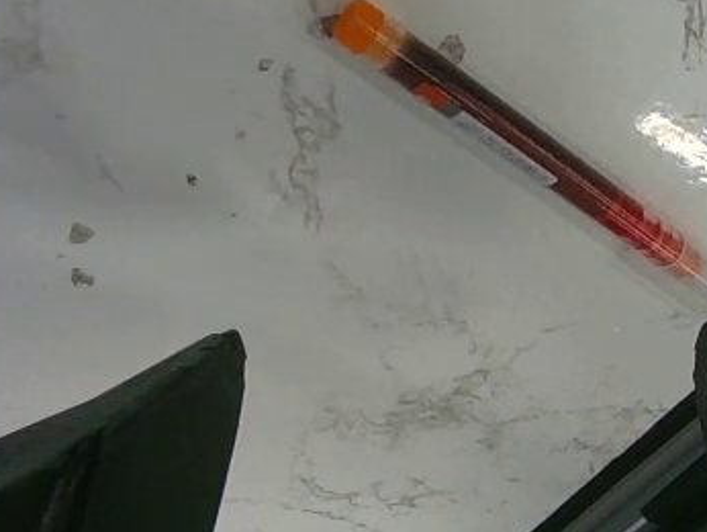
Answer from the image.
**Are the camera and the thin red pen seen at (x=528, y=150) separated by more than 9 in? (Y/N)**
N

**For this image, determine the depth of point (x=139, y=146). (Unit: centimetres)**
approx. 16.9 cm

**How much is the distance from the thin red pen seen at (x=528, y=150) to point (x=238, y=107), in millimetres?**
approx. 60 mm

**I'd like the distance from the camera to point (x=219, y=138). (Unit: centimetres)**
approx. 16.9 cm

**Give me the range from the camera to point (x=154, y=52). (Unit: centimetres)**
approx. 15.5 cm

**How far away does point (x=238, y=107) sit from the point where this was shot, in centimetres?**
approx. 16.4 cm

